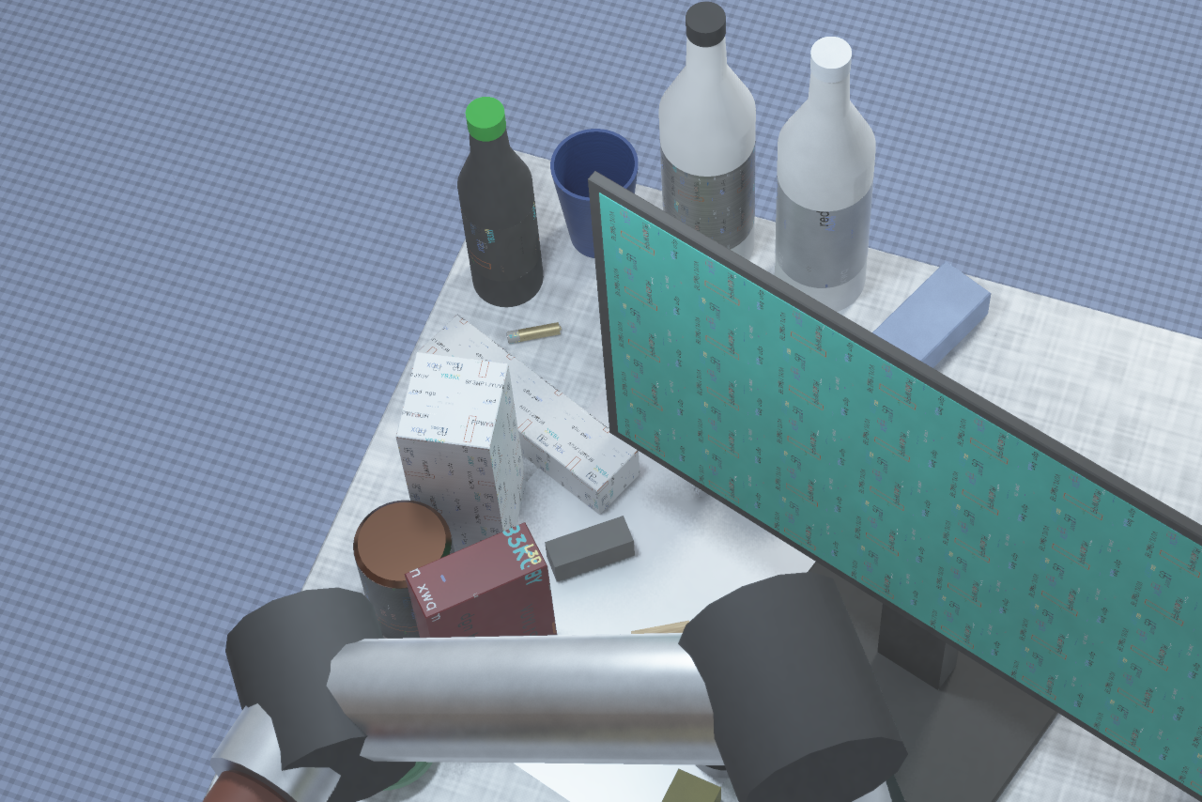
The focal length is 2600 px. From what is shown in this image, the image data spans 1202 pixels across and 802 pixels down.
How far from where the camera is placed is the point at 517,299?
85.32 inches

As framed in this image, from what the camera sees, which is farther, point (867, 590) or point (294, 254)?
point (294, 254)

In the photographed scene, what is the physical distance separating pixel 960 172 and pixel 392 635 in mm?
1377

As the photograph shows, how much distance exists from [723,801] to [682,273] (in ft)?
1.49

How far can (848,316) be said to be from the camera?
7.073 feet

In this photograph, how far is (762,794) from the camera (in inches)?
55.80

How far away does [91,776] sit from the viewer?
281.3 cm

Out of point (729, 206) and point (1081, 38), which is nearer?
point (729, 206)

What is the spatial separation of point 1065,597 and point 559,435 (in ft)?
1.65

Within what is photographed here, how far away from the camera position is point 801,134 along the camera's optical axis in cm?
198.4

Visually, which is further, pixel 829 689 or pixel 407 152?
pixel 407 152

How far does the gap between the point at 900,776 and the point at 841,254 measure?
16.68 inches

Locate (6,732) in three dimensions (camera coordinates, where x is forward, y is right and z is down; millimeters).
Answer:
(2843, -649, 362)

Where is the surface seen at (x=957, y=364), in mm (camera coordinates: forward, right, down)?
(2127, 291, -30)

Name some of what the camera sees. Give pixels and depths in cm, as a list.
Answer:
- monitor (909, 512): 175.4 cm

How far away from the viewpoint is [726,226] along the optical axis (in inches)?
83.29

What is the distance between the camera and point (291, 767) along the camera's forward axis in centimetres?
157.8

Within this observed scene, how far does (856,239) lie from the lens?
2079mm
